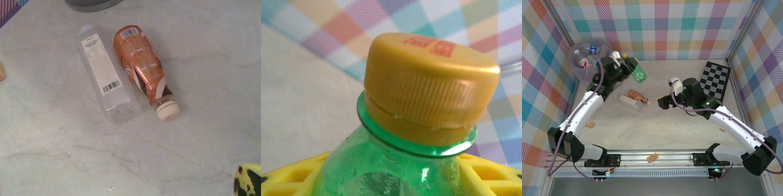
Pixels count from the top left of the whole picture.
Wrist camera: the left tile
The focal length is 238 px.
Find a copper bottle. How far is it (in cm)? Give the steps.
Location: (141, 66)
Opposite edges: (121, 28), (171, 116)
Size in the image = sqrt((171 - 121)**2 + (116 - 28)**2) = 101 px
Actual size ~ 16.3 cm
Distance = focal length * actual size / size in the image = 238 * 16.3 / 101 = 38.4 cm
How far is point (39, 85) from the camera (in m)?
0.486
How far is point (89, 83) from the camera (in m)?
0.444
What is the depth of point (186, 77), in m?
0.384
